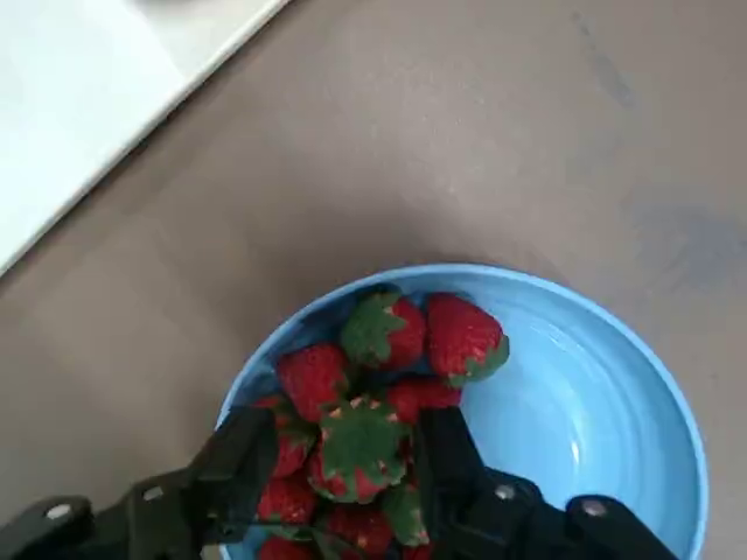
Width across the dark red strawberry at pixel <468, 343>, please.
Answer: 29 millimeters.
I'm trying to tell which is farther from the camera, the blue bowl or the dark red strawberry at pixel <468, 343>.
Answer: The blue bowl.
